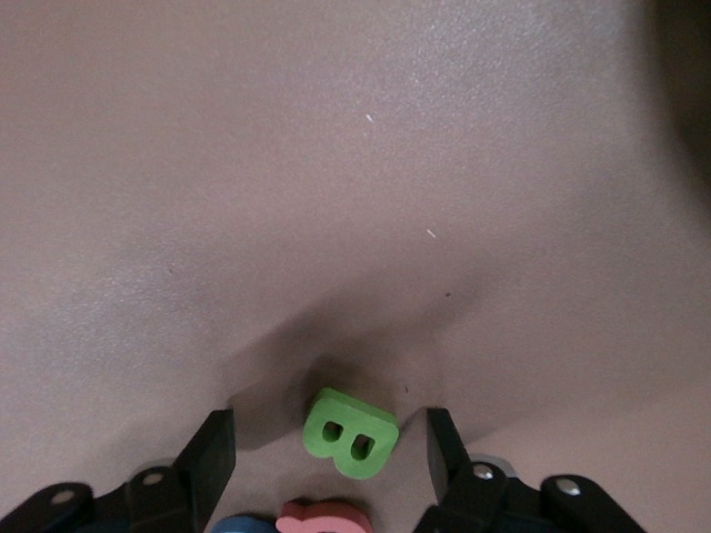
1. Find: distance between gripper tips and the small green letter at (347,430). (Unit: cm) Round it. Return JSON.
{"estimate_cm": 2}
